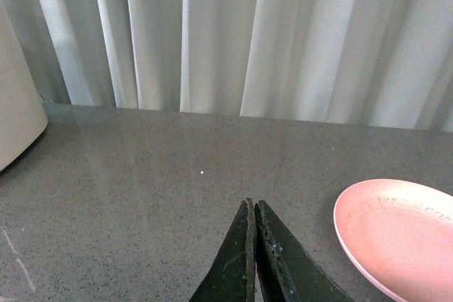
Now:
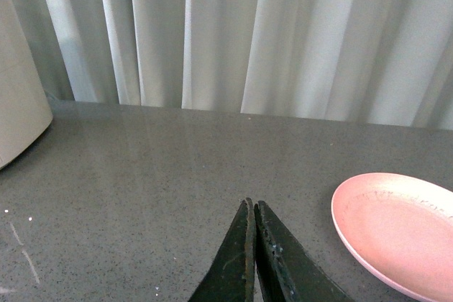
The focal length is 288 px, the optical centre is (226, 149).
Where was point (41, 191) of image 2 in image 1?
[34, 200]
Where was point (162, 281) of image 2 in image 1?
[158, 296]
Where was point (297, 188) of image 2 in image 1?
[298, 195]
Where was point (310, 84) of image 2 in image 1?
[310, 86]
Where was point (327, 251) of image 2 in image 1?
[329, 262]
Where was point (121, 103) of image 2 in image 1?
[118, 106]
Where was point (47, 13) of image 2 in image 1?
[41, 15]
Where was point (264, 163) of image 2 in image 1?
[264, 169]
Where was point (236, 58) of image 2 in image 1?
[234, 60]
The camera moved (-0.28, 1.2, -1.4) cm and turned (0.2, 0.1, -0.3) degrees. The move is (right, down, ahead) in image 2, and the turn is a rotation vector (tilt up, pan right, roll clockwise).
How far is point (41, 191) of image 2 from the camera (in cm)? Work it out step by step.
Match in image 1: (34, 200)
Lens distortion: small
Corrected for the turn = (34, 200) rotated by (-0.2, -0.1, 0.3) degrees = (33, 200)
Disparity in y = 200 − 191 = 9 px, too small to triangulate
Depth by eye ≈ 47.2 cm
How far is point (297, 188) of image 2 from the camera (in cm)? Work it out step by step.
Match in image 1: (298, 195)
Lens distortion: small
Corrected for the turn = (298, 195) rotated by (-0.2, -0.1, 0.3) degrees = (297, 196)
Disparity in y = 196 − 188 = 8 px, too small to triangulate
Depth by eye ≈ 48.2 cm
